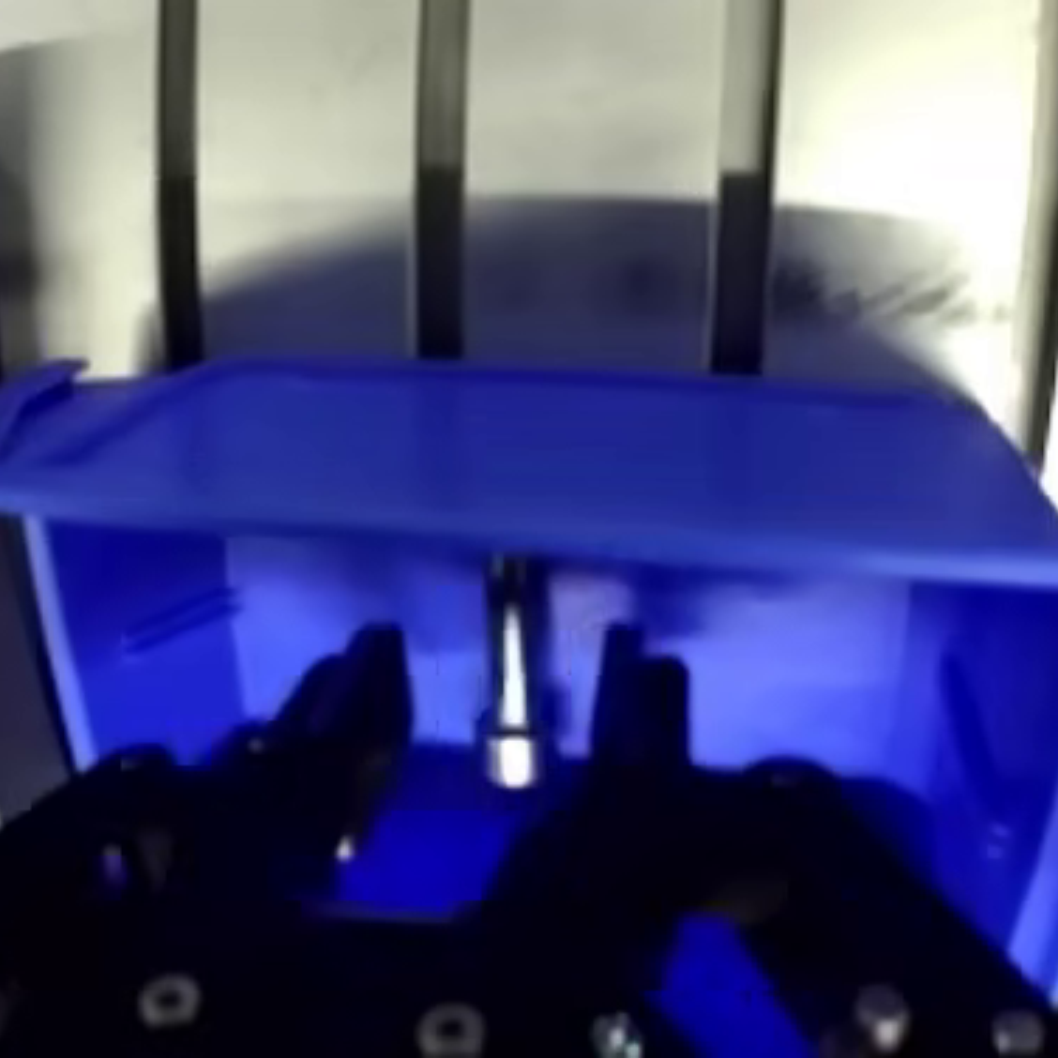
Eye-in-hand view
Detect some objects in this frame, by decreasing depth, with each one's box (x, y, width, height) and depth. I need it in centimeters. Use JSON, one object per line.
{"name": "silver metal bolt", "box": [484, 560, 59, 231], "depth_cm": 18.8}
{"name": "silver metal bolt", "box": [138, 974, 65, 56], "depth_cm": 8.0}

